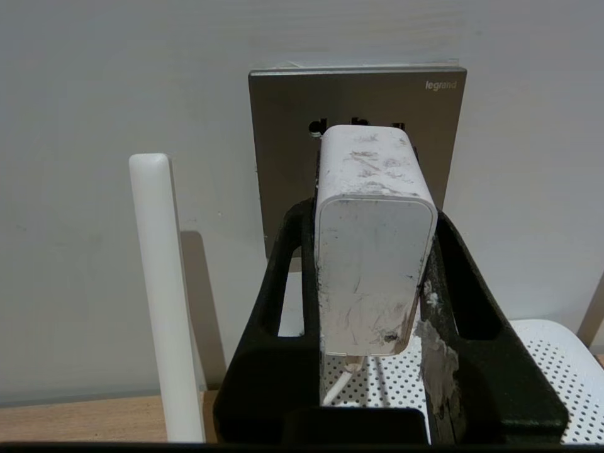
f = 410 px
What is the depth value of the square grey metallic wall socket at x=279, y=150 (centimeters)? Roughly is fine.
19 centimeters.
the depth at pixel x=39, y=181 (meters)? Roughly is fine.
0.20 meters.
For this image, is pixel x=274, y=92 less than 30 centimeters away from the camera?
Yes.
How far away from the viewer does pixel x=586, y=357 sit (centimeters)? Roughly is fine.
22 centimeters.
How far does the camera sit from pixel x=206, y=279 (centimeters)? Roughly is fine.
23 centimeters.
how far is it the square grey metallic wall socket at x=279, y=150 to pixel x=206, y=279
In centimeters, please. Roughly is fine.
9 centimeters.
